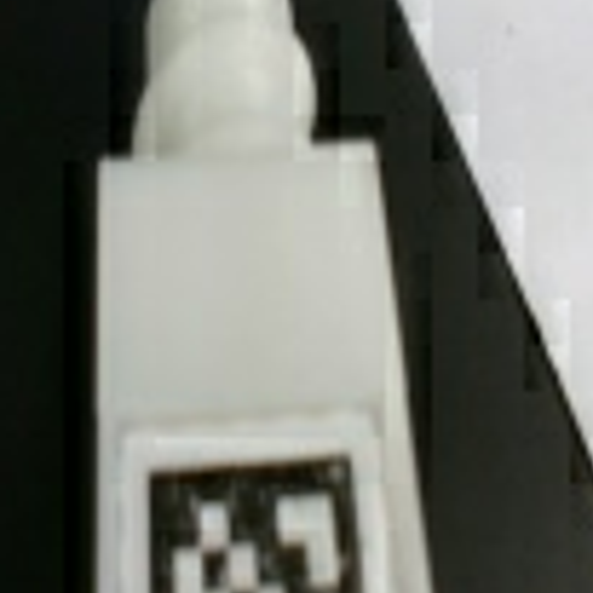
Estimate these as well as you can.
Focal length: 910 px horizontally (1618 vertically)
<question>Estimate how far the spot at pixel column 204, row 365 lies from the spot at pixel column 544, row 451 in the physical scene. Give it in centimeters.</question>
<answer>5.5 centimeters</answer>
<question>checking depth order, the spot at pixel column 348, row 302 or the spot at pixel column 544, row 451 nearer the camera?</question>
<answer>the spot at pixel column 348, row 302</answer>
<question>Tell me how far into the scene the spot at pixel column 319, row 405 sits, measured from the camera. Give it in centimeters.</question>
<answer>8.9 centimeters</answer>
